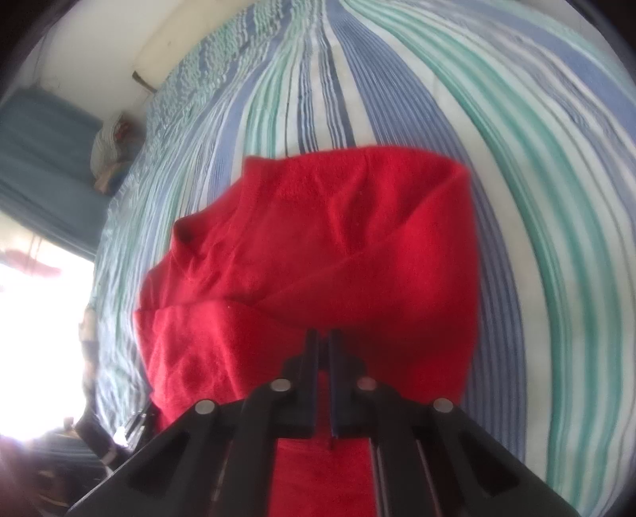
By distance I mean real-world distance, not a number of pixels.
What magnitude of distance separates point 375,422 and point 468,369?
57 millimetres

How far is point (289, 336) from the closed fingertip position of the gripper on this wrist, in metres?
0.02

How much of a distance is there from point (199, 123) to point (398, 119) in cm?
50.3

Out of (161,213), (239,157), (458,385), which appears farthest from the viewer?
(161,213)

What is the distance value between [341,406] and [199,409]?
4.6cm

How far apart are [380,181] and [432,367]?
10.0 cm

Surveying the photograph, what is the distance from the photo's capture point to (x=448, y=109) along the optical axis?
115 millimetres

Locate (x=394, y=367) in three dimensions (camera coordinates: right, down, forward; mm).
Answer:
(35, 45, 106)

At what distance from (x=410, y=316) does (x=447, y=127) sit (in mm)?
114

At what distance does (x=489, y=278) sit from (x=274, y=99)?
0.884 ft

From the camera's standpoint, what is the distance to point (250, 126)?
0.23 meters

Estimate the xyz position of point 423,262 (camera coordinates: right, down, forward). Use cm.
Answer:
(4.7, -0.5, 10.5)

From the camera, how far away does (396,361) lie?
10.6cm

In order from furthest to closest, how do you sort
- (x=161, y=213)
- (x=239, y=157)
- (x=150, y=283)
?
(x=161, y=213) → (x=150, y=283) → (x=239, y=157)

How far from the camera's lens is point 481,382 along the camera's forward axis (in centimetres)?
8.4

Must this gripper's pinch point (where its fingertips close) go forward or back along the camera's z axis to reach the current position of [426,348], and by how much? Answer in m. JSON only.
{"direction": "back", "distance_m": 0.029}

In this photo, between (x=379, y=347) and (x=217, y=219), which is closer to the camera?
(x=379, y=347)

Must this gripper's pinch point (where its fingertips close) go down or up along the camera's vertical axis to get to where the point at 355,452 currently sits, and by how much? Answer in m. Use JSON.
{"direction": "down", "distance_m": 0.054}

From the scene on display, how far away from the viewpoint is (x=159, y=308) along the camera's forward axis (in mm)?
236

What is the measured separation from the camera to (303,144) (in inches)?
6.68

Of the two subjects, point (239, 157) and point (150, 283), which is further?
point (150, 283)

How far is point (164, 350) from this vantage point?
0.638 feet

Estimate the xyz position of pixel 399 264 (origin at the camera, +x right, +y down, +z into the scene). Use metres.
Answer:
(0.038, -0.004, 0.113)

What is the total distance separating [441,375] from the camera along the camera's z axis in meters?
0.09

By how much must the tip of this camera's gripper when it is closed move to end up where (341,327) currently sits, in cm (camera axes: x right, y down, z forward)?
(1.0, -0.9, -0.8)

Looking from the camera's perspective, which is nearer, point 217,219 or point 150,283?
point 217,219

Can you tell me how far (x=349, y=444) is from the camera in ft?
0.33
